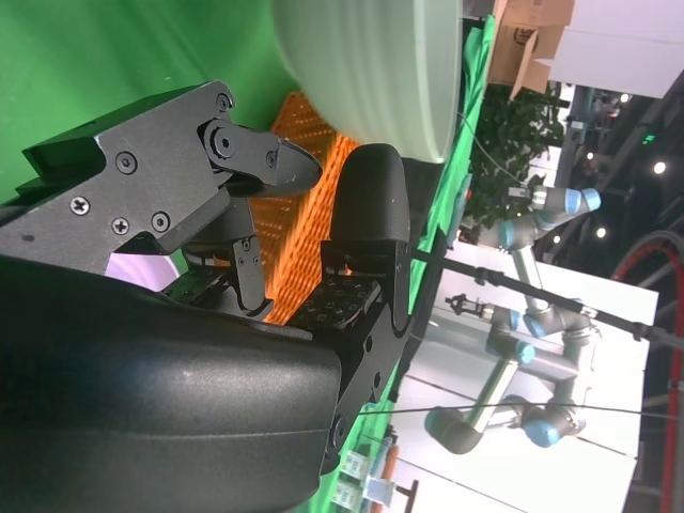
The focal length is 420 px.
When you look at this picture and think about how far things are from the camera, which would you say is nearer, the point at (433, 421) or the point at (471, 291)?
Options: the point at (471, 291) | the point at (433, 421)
the point at (433, 421)
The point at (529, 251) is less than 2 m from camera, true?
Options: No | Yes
Yes
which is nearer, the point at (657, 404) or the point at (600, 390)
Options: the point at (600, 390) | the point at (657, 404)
the point at (600, 390)
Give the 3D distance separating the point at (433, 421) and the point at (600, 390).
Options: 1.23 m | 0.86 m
0.86 m
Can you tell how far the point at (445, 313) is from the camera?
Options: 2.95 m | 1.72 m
1.72 m
